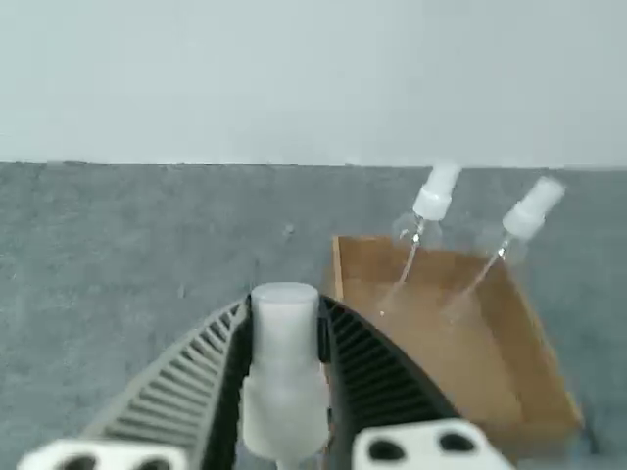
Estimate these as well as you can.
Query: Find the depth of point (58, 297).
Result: 35.1 centimeters
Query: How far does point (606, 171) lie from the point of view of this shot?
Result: 65.5 centimeters
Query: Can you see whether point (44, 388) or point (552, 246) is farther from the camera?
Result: point (552, 246)
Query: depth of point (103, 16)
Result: 38.8 centimeters
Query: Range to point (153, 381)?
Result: 9.0 centimeters
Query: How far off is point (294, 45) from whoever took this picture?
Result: 44.0 centimeters
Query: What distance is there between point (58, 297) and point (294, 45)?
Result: 31.3 centimeters
